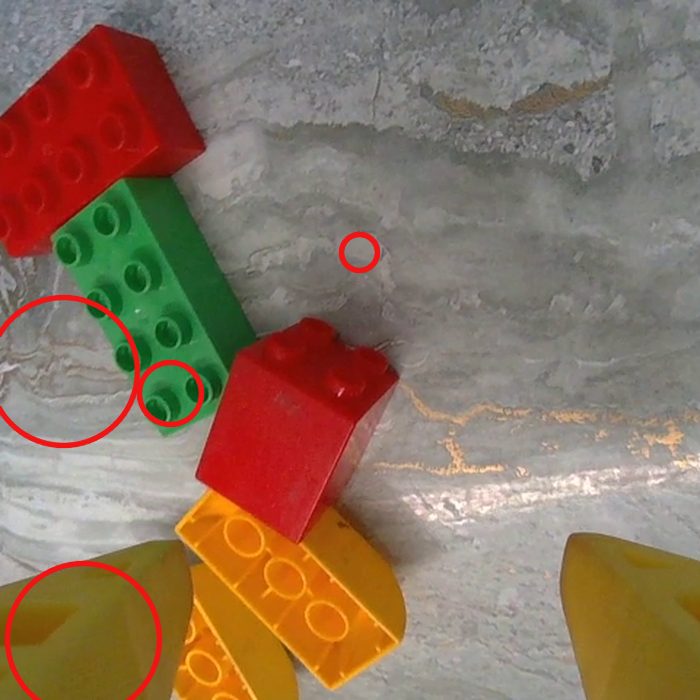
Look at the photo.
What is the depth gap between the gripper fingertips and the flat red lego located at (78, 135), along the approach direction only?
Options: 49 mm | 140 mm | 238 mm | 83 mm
83 mm
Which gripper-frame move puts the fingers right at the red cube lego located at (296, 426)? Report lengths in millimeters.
Left by 18 mm, up by 2 mm and forward by 39 mm.
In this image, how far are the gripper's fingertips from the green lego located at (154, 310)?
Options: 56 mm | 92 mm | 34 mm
92 mm
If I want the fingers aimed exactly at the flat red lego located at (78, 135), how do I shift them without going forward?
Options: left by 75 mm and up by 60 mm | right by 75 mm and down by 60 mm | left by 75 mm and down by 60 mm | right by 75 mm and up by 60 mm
left by 75 mm and up by 60 mm
